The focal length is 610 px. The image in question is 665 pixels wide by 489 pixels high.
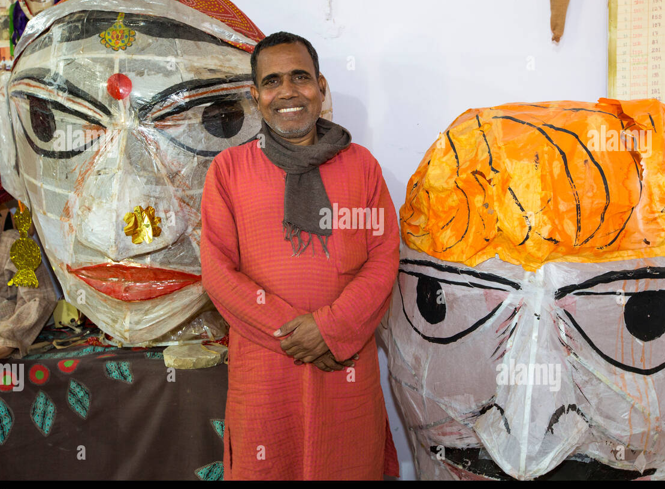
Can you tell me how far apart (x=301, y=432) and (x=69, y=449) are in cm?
93

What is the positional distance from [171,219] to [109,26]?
2.13 ft

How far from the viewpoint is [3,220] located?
8.22ft

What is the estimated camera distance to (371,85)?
8.46 ft

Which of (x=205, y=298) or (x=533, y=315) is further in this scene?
(x=205, y=298)

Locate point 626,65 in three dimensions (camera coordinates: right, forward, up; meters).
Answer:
(1.12, 2.28, 0.68)

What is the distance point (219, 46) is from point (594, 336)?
57.3 inches

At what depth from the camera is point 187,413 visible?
6.56ft

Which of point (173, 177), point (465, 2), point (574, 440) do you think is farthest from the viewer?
point (465, 2)

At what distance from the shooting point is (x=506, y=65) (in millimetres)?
2434

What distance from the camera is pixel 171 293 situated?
1.99m

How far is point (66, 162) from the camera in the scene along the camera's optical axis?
2003mm

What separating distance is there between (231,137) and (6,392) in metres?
1.15

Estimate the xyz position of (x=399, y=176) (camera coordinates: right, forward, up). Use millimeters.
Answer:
(288, 2599, 290)

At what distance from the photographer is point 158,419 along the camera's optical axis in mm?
2010

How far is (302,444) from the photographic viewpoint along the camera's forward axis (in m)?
1.62

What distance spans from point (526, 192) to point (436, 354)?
526mm

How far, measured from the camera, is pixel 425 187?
174 centimetres

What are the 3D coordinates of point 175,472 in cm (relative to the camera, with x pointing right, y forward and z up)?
(-51, 201, -75)

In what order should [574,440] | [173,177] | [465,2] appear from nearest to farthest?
[574,440], [173,177], [465,2]

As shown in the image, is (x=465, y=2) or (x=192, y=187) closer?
(x=192, y=187)
